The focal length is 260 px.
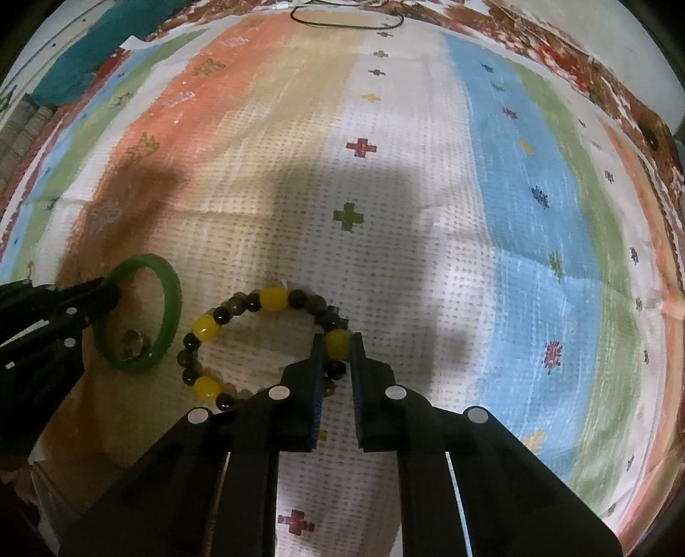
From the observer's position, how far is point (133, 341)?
0.381 feet

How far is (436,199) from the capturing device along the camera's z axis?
14.5 centimetres

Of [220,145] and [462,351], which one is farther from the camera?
[220,145]

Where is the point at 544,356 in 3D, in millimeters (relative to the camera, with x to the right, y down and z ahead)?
(122, 46, 119)

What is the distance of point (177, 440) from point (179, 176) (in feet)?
0.56

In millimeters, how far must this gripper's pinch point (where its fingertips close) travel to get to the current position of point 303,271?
46

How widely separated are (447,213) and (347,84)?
147 millimetres

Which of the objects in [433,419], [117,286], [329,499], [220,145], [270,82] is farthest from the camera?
[270,82]

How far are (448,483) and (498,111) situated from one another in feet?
0.94

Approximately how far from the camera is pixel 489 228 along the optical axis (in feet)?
0.46

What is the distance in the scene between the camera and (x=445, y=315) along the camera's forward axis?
0.407 ft

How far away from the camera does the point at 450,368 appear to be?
0.12 metres

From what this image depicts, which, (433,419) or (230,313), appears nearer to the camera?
(433,419)

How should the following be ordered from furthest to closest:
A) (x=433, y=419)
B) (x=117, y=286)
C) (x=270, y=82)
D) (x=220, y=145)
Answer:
(x=270, y=82)
(x=220, y=145)
(x=117, y=286)
(x=433, y=419)

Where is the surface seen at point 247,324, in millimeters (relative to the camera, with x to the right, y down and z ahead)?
(-47, 22, 125)

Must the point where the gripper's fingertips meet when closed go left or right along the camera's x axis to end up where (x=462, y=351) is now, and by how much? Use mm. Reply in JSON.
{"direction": "right", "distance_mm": 59}

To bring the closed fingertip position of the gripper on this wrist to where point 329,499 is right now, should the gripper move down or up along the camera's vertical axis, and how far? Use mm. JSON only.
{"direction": "down", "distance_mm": 74}

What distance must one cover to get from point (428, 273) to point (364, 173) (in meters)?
0.07

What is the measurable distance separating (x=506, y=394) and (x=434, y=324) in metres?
0.06

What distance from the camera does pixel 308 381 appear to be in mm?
83

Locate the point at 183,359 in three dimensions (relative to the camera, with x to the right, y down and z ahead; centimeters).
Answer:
(-8.3, 4.1, 11.6)

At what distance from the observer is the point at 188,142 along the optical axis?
6.32 inches

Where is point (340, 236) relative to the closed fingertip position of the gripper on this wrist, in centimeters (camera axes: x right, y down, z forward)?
(-0.2, -6.0, 0.9)

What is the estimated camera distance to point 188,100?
0.18 meters

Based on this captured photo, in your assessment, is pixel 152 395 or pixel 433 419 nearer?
pixel 433 419

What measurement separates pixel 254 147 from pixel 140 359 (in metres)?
0.15

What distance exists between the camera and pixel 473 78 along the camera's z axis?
20.2cm
